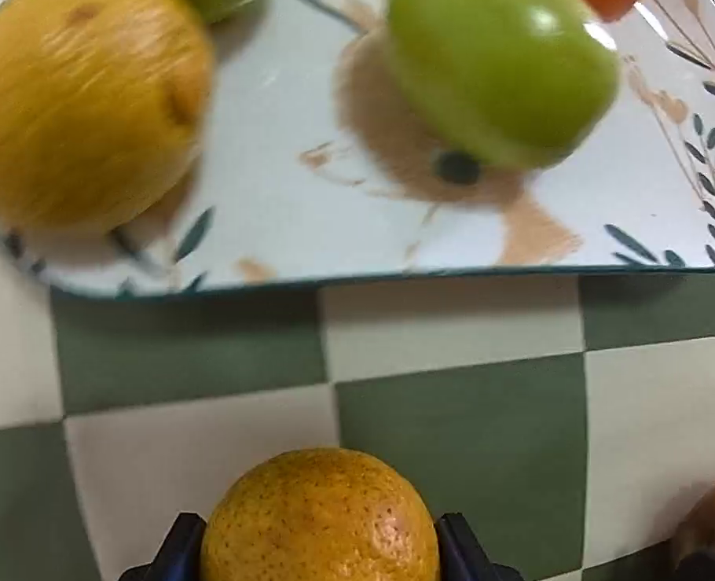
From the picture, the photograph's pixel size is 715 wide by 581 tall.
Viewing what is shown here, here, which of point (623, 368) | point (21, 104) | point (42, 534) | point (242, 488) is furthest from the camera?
point (623, 368)

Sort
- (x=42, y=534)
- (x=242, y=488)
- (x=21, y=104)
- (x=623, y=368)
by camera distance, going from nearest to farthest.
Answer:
1. (x=21, y=104)
2. (x=242, y=488)
3. (x=42, y=534)
4. (x=623, y=368)

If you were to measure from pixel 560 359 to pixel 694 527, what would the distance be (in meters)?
0.076

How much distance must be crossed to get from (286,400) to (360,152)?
72 mm

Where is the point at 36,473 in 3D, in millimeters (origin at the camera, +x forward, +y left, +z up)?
(118, 100, -53)

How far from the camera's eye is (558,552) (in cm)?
13.6

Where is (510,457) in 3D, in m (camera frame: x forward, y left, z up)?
(0.137, -0.048, -0.049)

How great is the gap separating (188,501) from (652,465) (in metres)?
0.160

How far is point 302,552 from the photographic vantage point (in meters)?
0.078

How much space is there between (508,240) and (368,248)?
36 mm

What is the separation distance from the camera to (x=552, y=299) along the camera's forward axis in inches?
5.64

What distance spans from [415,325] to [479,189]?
4.3 centimetres

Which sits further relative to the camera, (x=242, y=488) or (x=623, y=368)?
(x=623, y=368)

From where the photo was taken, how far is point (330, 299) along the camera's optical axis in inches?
5.30

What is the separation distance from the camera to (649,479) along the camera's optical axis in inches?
5.62

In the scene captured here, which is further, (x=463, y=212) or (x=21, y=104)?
(x=463, y=212)

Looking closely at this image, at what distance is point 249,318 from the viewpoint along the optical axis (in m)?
0.131

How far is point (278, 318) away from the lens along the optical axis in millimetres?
132

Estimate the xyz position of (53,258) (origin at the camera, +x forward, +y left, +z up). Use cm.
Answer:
(10.0, 7.2, 1.1)

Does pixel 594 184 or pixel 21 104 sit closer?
pixel 21 104

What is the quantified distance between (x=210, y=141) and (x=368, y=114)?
44 mm

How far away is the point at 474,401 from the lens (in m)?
0.137

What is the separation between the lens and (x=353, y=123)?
13.2 centimetres
